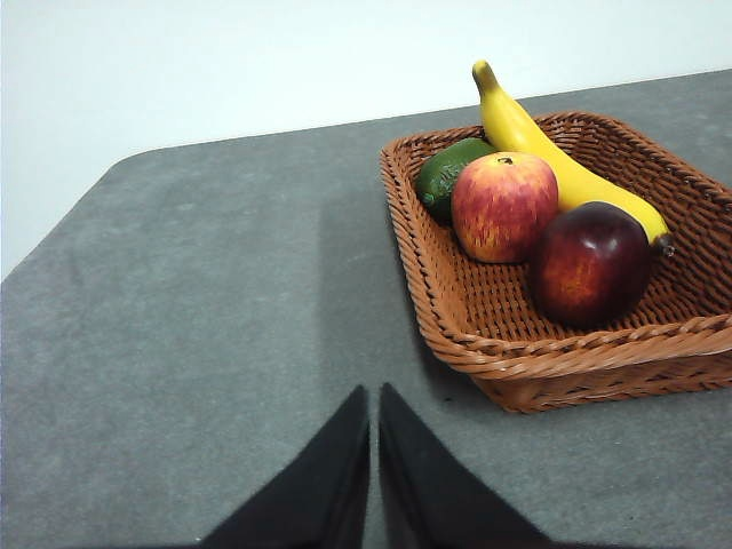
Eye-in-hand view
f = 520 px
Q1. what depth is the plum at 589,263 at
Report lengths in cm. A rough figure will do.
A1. 26 cm

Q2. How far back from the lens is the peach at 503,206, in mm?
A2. 321 mm

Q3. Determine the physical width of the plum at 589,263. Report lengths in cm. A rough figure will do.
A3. 6 cm

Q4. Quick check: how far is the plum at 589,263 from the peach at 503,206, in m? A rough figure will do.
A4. 0.07 m

